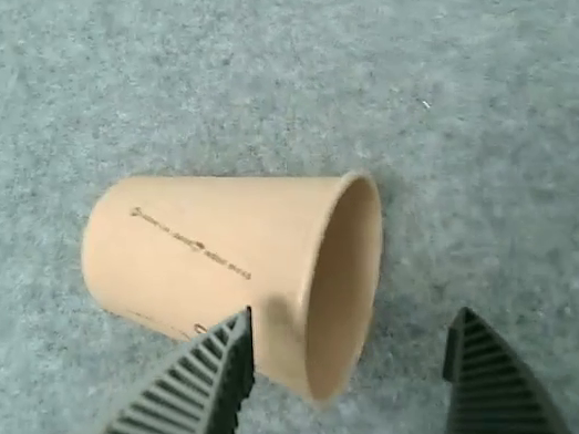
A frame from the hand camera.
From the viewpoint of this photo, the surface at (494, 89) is 210 mm away.
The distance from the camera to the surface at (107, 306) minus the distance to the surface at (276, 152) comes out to -48 mm.
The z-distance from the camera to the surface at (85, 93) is 259 mm.
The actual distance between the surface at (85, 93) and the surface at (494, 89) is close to 195 mm.
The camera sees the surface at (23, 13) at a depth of 289 mm.
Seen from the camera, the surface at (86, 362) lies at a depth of 203 mm.
